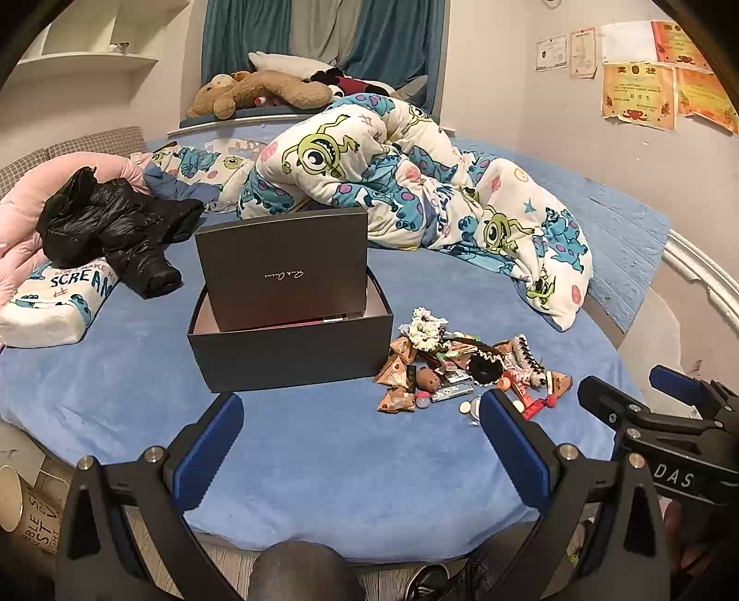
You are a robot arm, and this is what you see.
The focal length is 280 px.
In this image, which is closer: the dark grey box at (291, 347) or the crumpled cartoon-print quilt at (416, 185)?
The dark grey box.
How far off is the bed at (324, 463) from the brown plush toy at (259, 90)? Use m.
1.629 m.
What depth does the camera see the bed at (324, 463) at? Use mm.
343 mm.
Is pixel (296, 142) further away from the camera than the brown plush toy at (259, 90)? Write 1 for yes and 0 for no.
0
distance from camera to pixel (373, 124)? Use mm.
773 mm.
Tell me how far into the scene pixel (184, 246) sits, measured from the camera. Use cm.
89.3 cm.
